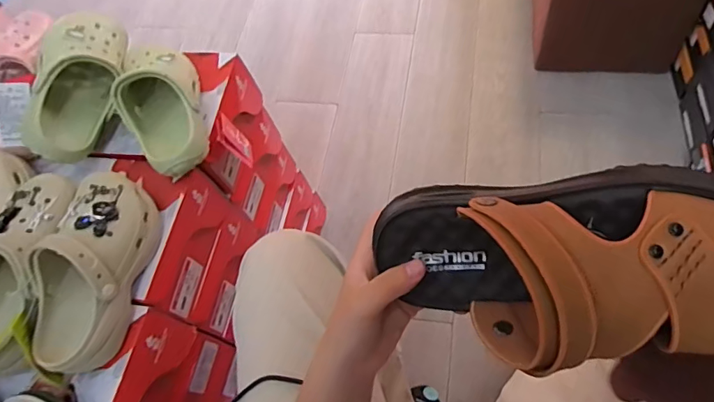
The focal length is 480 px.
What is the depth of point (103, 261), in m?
0.540
